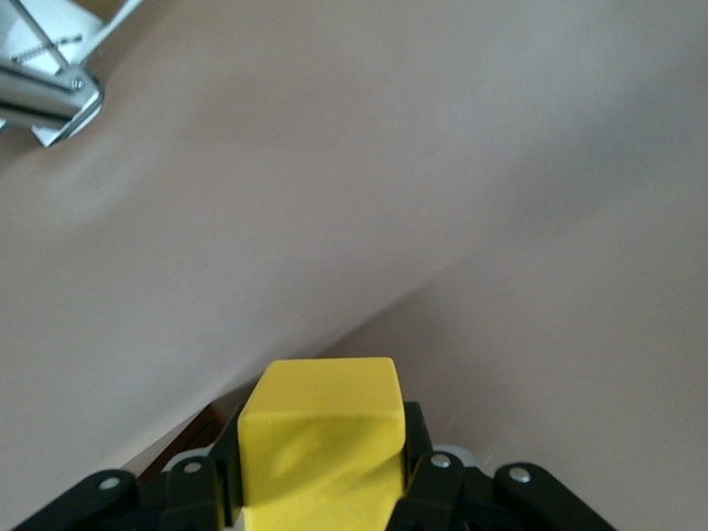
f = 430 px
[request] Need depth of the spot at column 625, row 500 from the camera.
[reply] ~0.42 metres.
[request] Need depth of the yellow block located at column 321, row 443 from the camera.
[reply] ~0.12 metres.
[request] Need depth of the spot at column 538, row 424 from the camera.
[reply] ~0.42 metres.
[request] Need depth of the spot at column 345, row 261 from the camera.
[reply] ~0.42 metres.
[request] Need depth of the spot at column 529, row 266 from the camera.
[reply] ~0.40 metres.
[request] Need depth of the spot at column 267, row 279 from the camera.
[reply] ~0.43 metres.
